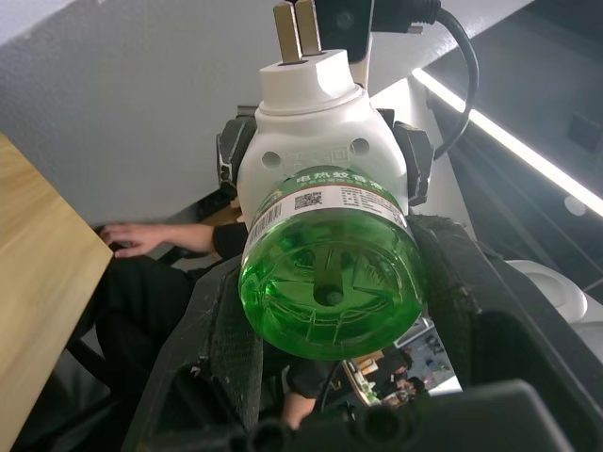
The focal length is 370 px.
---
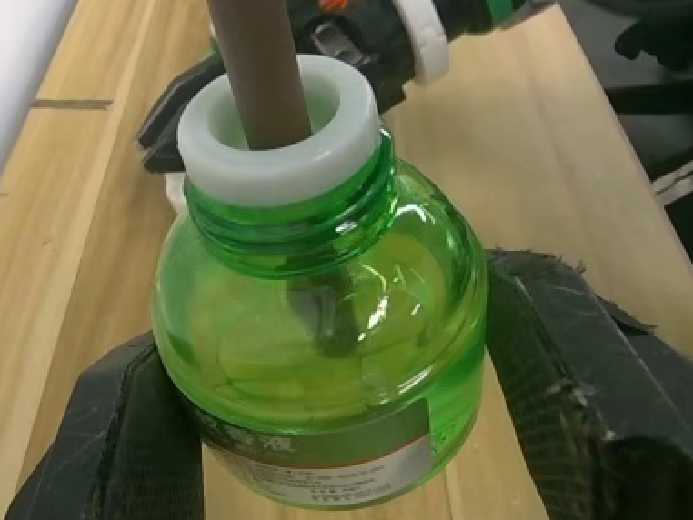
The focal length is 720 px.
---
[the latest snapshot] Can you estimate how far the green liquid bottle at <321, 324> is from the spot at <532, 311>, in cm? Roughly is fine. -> 2 centimeters.
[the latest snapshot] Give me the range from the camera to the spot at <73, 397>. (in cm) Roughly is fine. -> 8 centimeters.
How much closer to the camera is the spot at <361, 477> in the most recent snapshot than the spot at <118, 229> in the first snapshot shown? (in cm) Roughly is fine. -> 74 centimeters.
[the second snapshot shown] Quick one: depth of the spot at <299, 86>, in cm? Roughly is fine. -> 7 centimeters.
